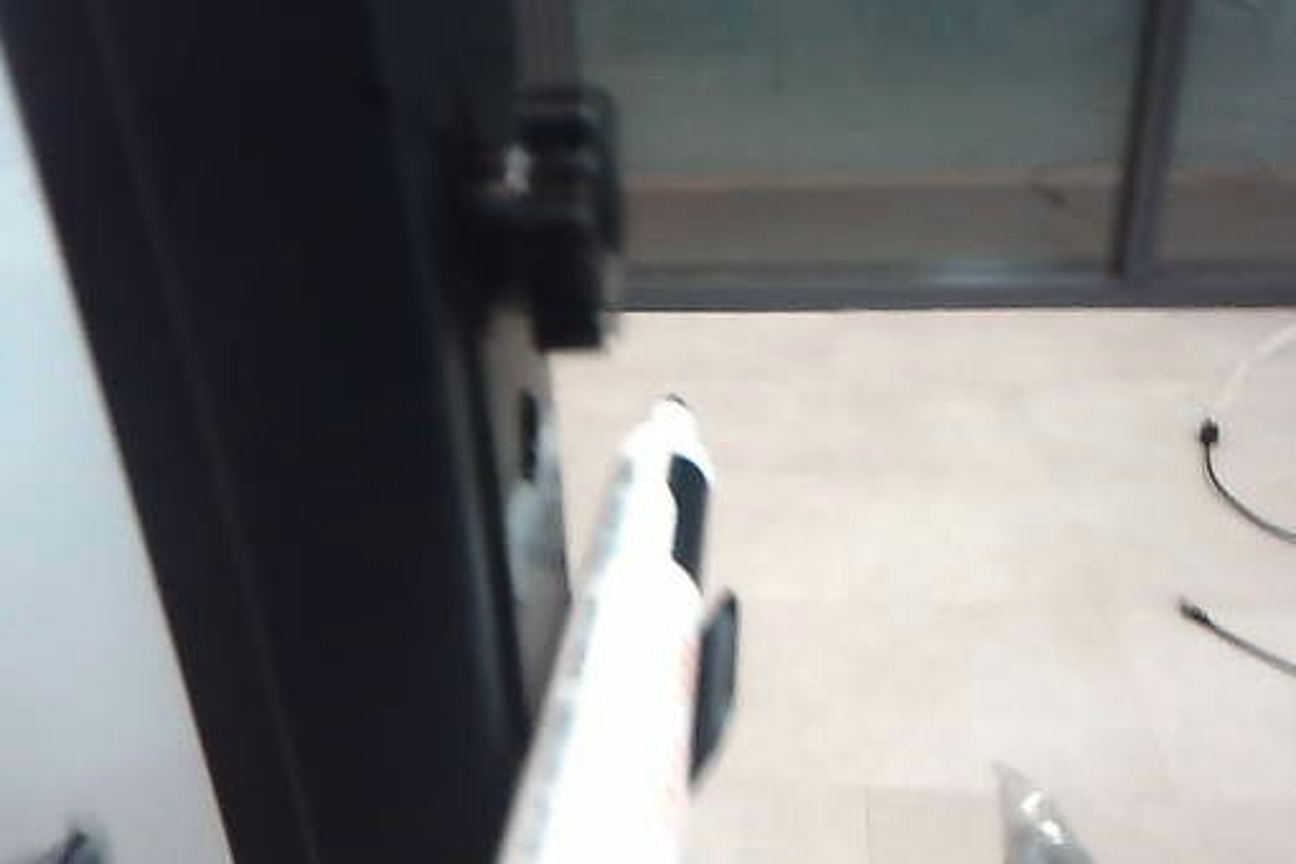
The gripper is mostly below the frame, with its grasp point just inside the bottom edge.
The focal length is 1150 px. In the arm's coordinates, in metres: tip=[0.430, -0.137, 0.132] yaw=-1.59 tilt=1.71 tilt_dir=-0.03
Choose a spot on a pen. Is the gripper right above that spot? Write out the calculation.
Pen: pixel (608, 733)
Where the gripper would land: (552, 847)
Offset right in the image ~ 0.004 m
Offset up in the image ~ 0.011 m
Image right, in the arm's axes = (cos(yaw), sin(yaw)) = (cos(-1.59), sin(-1.59)) = (-0.019, -1.000)
Image up, in the arm's axes = (-sin(yaw), cos(yaw)) = (1.000, -0.019)
Move = offset right * image right + offset up * image up = 0.004 * (-0.019, -1.000) + 0.011 * (1.000, -0.019) = (0.011, -0.004) m
Goal = tip + move = (0.430, -0.137) + (0.011, -0.004) = (0.441, -0.141) m
Distance to move = sqrt(0.011**2 + (-0.004)**2) = 0.012 m
Lined up (within 0.02 m)? 0.012 < 0.02, so yes
